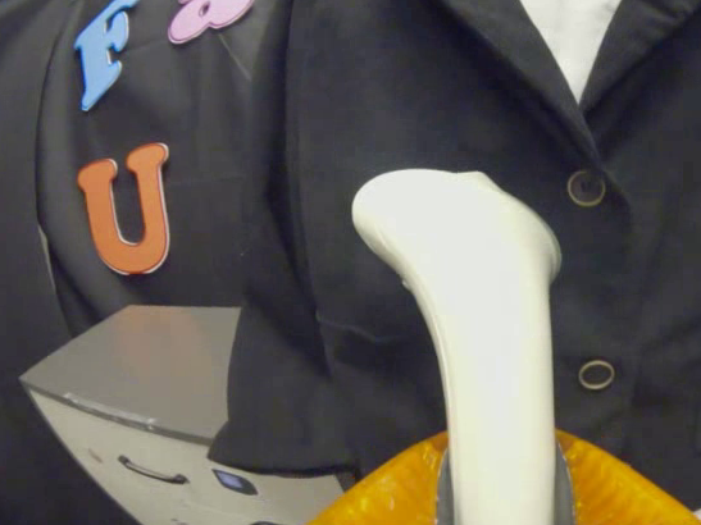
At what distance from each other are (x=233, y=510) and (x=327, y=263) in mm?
371

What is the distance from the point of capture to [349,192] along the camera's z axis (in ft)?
0.77

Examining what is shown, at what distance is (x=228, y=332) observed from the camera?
0.55 meters

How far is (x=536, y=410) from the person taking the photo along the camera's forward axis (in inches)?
3.90

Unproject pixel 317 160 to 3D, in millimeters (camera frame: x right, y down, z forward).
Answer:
(-23, -68, 242)

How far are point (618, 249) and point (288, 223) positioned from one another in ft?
0.73

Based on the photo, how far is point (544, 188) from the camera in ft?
0.68

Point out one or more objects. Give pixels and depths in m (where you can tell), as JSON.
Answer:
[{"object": "grey cabinet", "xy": [158, 405]}, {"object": "white steamer", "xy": [485, 341], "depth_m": 0.110}, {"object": "dark jacket", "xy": [449, 122], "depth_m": 0.216}]

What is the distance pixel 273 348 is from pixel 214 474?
0.18 meters

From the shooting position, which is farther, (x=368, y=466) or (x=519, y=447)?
(x=368, y=466)

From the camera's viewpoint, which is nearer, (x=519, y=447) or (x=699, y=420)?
(x=519, y=447)

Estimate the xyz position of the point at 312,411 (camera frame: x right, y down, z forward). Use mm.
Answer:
(-39, 132, 310)

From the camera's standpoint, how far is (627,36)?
176 mm

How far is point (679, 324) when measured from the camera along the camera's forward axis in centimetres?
19.6

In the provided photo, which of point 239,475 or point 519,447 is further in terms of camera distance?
point 239,475

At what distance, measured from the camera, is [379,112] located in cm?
22.4

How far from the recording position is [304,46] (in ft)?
0.80

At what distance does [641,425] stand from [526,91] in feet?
0.87
